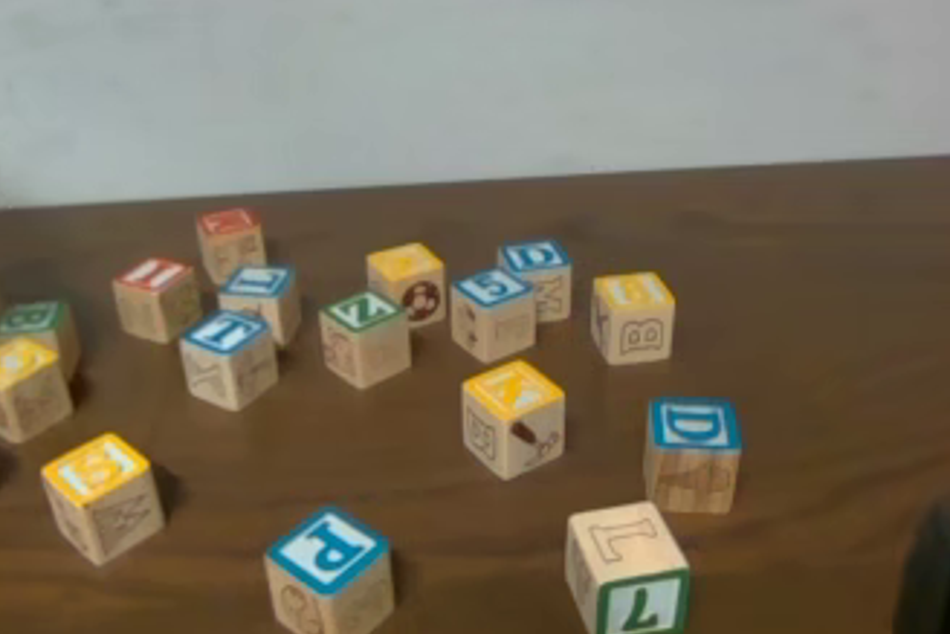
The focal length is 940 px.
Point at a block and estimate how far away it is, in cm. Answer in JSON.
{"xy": [328, 560], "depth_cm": 29.5}
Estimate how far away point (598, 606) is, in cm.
29.0
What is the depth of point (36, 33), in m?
0.569
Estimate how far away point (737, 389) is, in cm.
41.6
